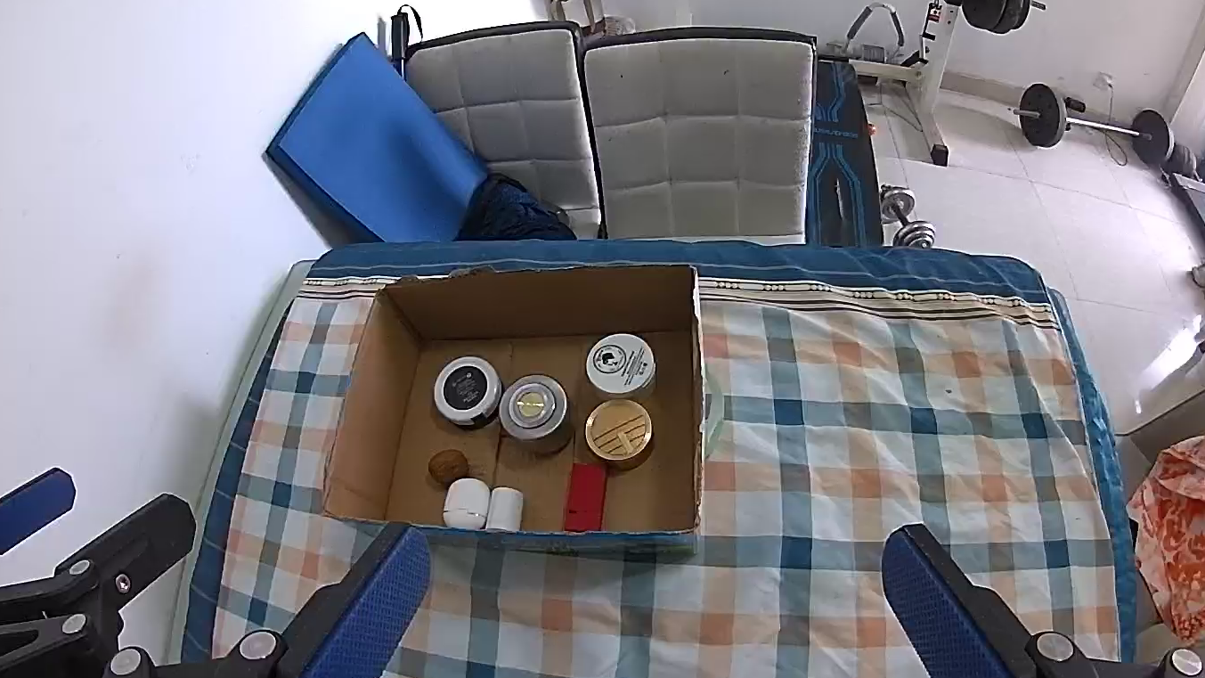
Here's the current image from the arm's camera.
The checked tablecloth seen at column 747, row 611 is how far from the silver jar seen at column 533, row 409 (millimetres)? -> Roughly 266 millimetres.
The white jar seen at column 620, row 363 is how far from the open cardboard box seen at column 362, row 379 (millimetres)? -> Roughly 262 millimetres.
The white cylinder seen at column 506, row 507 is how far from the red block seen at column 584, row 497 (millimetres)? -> Roughly 73 millimetres.
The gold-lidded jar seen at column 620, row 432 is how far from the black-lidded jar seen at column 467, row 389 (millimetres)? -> Roughly 170 millimetres.
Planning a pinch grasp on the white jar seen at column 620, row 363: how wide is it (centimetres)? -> Roughly 6.8 centimetres.
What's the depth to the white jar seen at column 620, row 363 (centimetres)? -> Roughly 53.2 centimetres.
